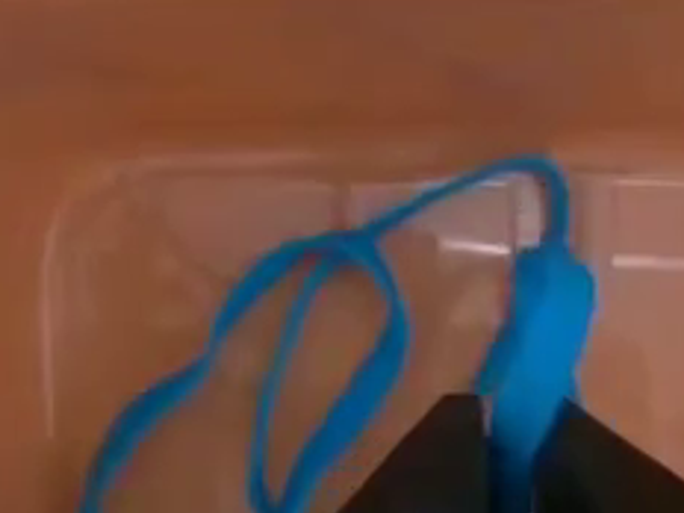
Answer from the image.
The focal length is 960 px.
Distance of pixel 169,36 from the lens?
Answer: approximately 4.6 inches
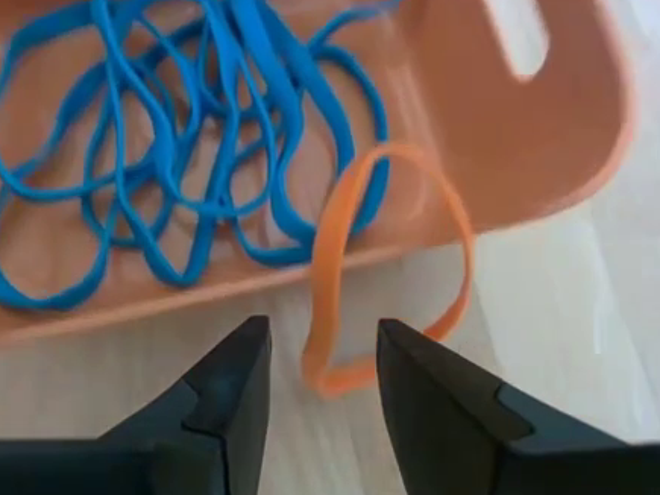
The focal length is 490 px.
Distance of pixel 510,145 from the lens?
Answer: approximately 5.1 inches
